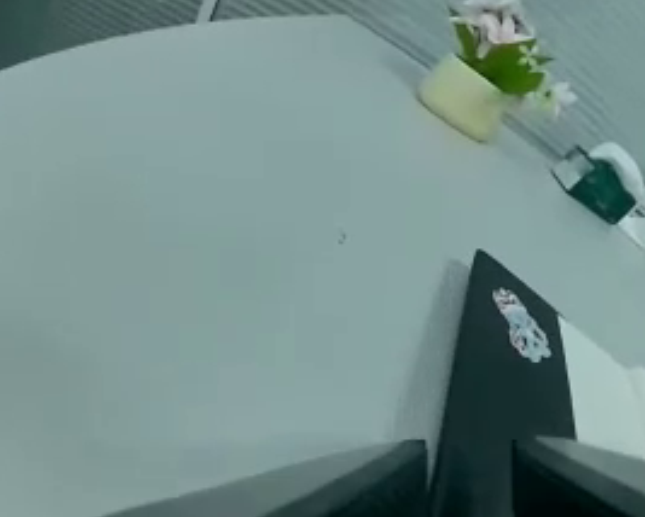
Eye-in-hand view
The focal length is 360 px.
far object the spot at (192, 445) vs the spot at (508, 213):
The spot at (508, 213)
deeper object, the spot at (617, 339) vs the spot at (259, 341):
The spot at (617, 339)
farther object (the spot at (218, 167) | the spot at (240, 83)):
The spot at (240, 83)
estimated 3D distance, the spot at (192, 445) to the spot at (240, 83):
10 inches
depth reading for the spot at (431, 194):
11 inches
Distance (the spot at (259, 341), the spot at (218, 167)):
4 inches
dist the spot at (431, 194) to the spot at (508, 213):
4 inches
